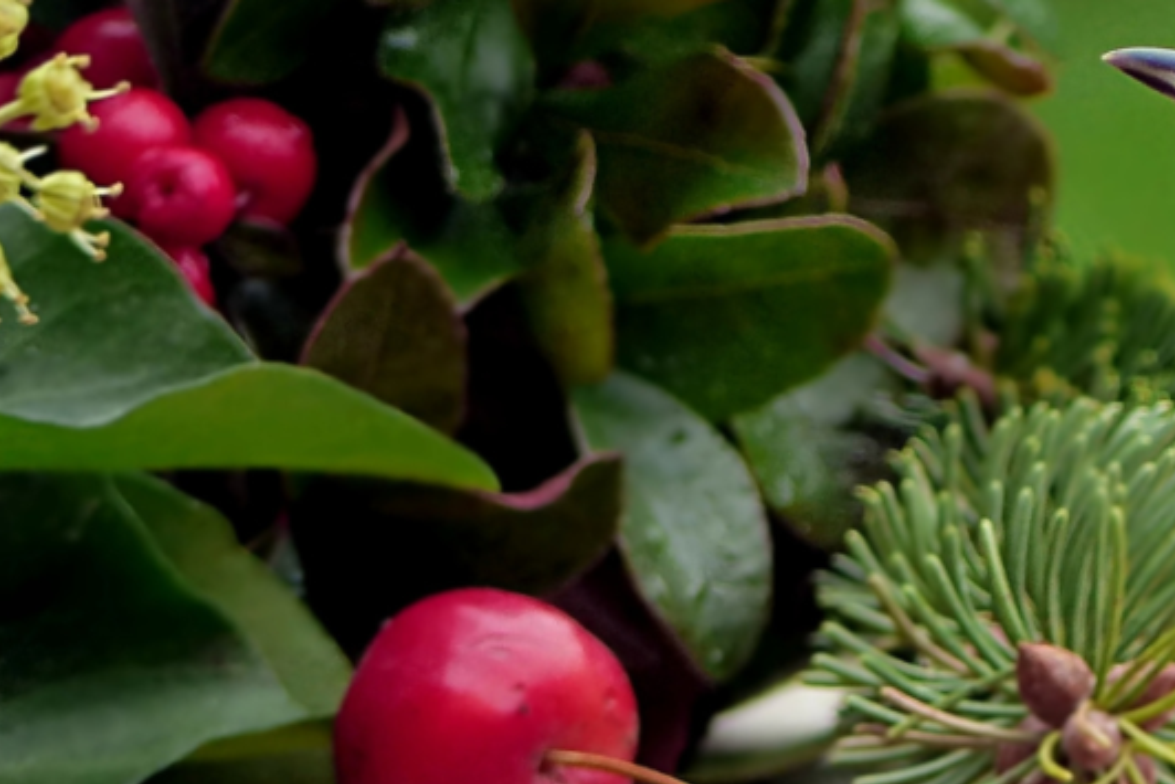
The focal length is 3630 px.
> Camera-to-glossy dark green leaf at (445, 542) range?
The depth is 0.484 metres.
